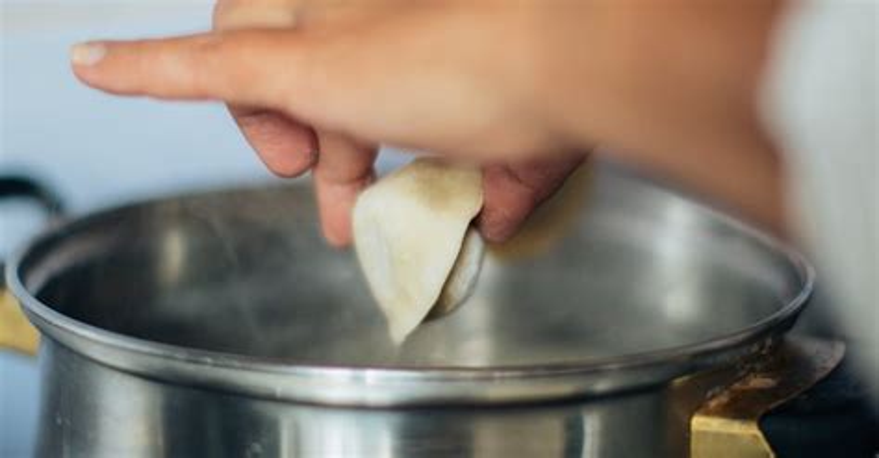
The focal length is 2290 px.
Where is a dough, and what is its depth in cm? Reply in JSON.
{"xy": [420, 240], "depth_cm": 65.9}
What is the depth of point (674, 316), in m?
0.743
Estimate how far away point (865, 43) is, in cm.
52.0
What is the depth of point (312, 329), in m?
0.760
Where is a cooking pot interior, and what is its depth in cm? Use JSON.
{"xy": [338, 319], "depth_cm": 76.5}
